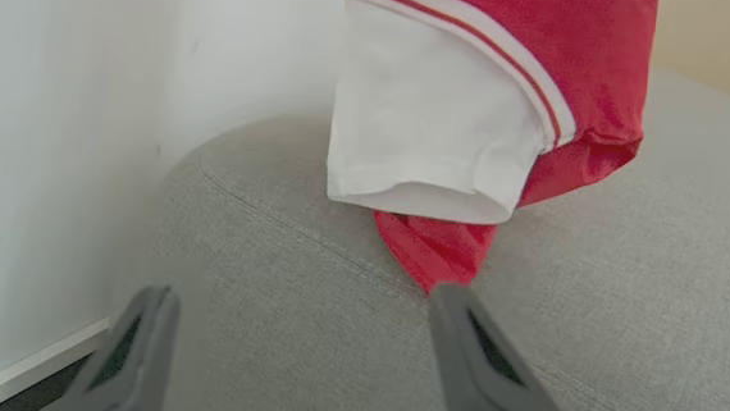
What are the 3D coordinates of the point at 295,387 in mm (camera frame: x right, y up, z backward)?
(-44, -116, -391)

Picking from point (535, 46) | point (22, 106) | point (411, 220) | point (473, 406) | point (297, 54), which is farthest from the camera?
point (297, 54)

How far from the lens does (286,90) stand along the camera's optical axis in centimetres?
75.2

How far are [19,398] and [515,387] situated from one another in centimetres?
60.0

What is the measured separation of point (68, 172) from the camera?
503 mm

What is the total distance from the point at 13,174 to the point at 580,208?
1.385 feet

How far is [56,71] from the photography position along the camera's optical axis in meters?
0.457

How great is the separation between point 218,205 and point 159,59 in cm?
19.4

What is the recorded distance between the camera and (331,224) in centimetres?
40.9

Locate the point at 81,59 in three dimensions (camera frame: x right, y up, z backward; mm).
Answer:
(-220, 114, -473)

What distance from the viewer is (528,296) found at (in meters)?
0.379

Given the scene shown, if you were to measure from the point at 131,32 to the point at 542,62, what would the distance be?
1.121 ft

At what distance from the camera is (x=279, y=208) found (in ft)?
1.373

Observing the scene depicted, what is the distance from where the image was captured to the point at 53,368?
1.880 feet

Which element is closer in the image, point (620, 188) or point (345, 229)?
point (345, 229)

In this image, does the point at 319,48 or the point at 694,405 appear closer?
the point at 694,405

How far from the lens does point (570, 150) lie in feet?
1.128

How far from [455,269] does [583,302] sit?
0.081 meters

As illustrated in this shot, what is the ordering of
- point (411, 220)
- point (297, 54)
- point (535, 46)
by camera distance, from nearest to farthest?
point (535, 46) < point (411, 220) < point (297, 54)

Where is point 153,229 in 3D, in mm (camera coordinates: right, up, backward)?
(-157, -18, -451)

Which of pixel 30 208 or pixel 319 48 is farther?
pixel 319 48

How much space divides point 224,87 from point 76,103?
0.188 metres

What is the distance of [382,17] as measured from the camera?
33.6 centimetres
